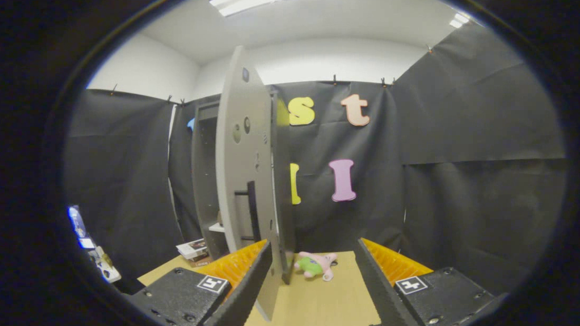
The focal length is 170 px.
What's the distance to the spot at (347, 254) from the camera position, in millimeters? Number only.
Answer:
866
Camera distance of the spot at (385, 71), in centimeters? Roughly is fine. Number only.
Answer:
112
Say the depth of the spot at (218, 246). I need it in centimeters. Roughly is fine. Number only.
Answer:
75
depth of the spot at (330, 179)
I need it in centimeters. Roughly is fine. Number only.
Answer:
108
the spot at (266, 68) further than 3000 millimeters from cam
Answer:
No
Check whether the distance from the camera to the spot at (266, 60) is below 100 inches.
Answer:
Yes
